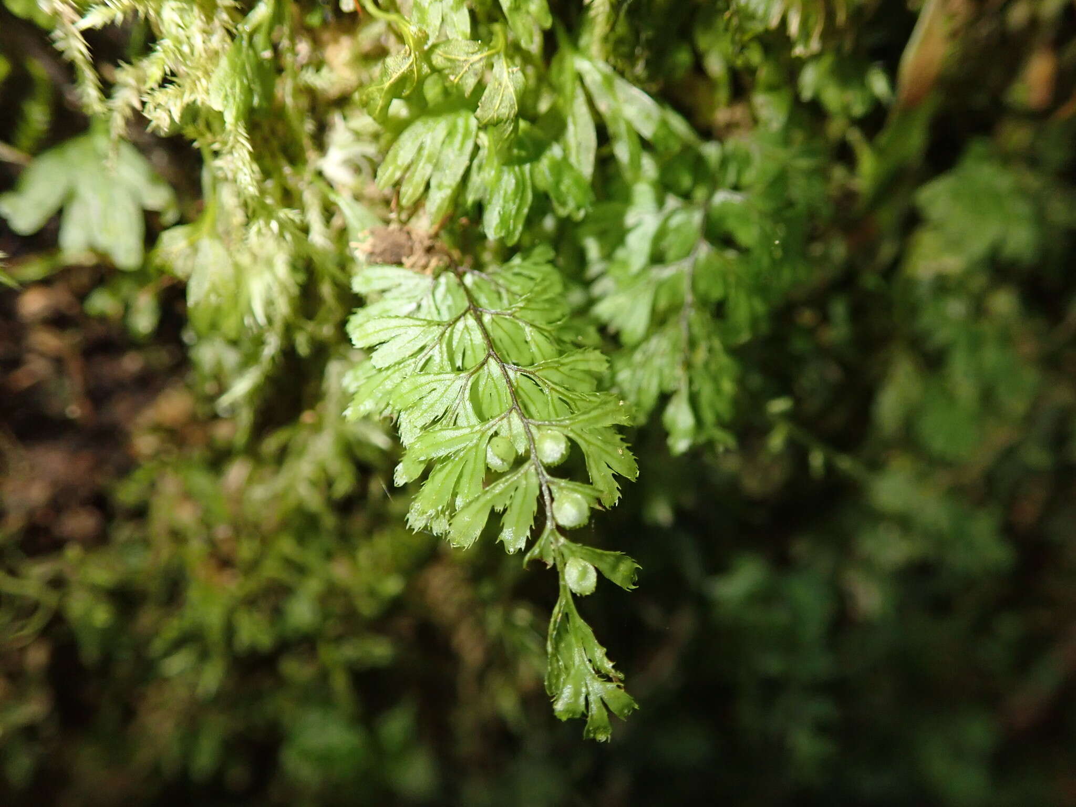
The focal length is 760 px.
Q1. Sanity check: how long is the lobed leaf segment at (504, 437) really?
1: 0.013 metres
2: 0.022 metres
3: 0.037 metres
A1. 3

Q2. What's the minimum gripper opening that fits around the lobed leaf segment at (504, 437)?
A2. 0.018 metres.

